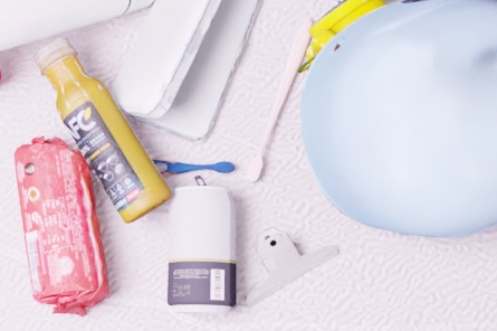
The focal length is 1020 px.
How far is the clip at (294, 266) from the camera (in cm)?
97.7
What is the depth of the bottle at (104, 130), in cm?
98.0
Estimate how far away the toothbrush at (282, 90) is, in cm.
102.9
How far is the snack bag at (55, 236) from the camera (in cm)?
97.8
